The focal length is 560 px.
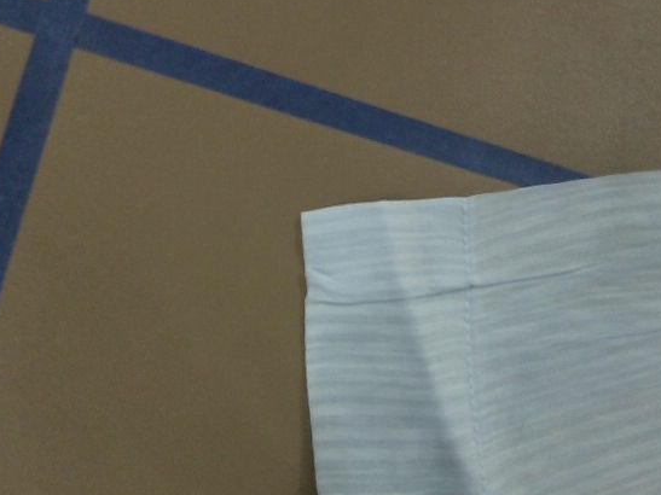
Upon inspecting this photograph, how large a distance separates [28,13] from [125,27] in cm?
2.3

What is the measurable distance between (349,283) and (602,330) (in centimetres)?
7.8

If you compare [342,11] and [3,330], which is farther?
[342,11]

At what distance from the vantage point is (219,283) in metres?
0.15

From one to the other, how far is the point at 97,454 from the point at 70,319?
0.04m

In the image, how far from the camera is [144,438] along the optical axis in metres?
0.14

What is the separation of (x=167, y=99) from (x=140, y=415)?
3.23 inches

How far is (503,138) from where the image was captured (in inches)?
6.56

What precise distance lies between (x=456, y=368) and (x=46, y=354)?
0.11 m

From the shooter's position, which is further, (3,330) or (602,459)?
(602,459)

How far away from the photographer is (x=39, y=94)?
0.465ft

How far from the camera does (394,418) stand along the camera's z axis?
0.15 metres

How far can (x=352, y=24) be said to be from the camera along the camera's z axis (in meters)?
0.16

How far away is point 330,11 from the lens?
15.8 centimetres

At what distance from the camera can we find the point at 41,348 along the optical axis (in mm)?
138

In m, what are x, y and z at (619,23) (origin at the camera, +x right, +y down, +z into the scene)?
(0.090, -0.070, 0.177)

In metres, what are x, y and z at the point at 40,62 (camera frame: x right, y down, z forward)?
(-0.073, -0.047, 0.142)

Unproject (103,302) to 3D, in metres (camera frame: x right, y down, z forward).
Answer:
(-0.057, 0.014, 0.142)

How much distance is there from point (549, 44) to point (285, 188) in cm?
9.3

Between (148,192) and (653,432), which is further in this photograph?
(653,432)

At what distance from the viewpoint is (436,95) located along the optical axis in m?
0.16
